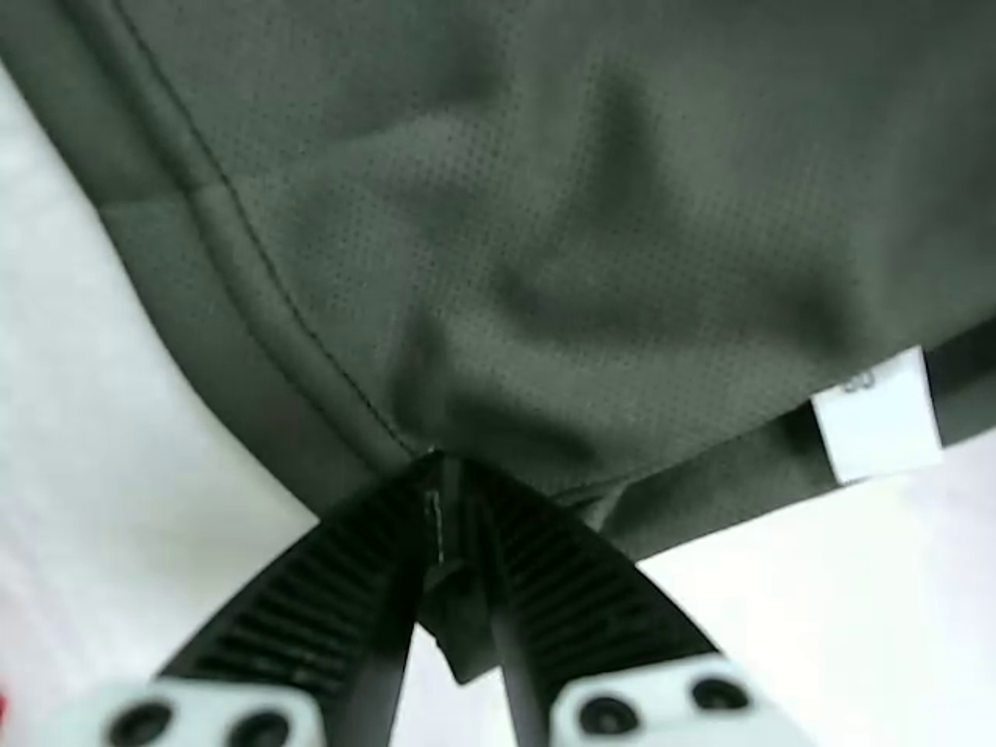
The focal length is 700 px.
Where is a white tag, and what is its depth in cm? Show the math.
Position in the image: (876, 419)
Edges: (866, 372), (890, 473)
Size in the image = √((890 − 866)² + (473 − 372)²) = 104 px
Physical size ≈ 1.7 cm
Distance = focal length × physical size ÷ size in the image = 700 × 1.7 ÷ 104 = 11.4 cm
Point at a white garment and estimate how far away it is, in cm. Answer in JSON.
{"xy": [852, 598], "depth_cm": 12.8}
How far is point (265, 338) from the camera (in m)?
0.109
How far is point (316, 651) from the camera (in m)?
0.082
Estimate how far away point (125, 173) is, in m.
0.102
